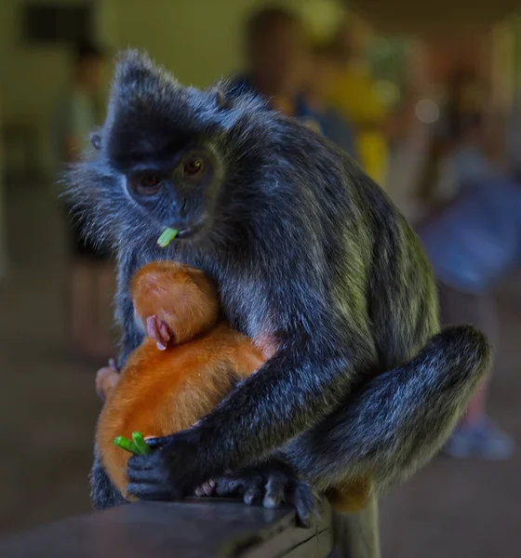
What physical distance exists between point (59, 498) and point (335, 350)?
2969mm

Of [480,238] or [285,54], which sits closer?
[285,54]

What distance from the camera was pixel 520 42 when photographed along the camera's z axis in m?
14.8

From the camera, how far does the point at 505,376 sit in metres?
6.70

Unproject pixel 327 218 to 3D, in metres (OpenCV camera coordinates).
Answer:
(0.14, -0.12, 1.80)

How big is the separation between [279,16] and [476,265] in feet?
5.81

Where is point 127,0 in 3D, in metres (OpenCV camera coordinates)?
(-2.14, -4.49, 14.48)

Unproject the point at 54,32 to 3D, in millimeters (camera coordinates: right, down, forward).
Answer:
(-3426, -4107, 14938)

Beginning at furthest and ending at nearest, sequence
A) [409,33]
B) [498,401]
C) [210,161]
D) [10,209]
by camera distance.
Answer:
[10,209] > [409,33] > [498,401] > [210,161]

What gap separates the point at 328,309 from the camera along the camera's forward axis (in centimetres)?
172

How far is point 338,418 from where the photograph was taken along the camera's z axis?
1.77 m

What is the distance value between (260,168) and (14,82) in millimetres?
14610

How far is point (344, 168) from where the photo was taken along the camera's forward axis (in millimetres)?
1906

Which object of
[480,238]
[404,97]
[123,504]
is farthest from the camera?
[404,97]

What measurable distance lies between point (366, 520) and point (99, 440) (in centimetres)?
67

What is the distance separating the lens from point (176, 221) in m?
1.77

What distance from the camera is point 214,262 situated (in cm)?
186

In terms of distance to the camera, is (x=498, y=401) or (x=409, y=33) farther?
(x=409, y=33)

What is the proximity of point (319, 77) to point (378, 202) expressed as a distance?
111 inches

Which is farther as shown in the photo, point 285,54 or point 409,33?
point 409,33

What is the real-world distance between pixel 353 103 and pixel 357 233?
3.56 meters

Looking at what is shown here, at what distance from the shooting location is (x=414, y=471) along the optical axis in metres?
1.94

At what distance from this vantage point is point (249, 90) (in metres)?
2.08
